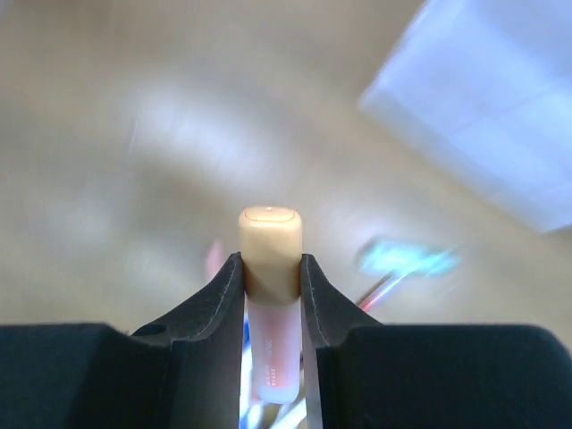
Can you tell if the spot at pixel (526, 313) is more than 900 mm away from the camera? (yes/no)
no
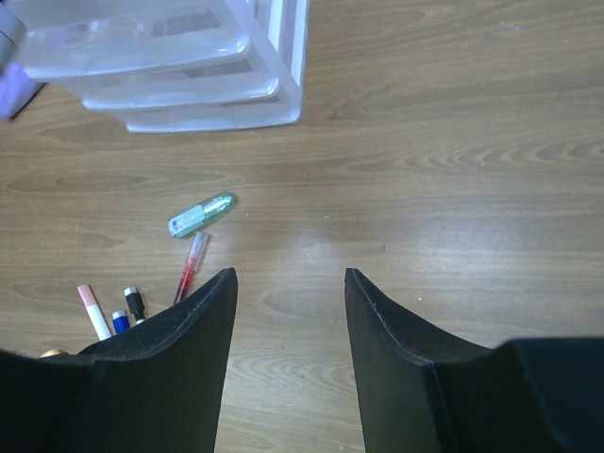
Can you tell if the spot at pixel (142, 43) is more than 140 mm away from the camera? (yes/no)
yes
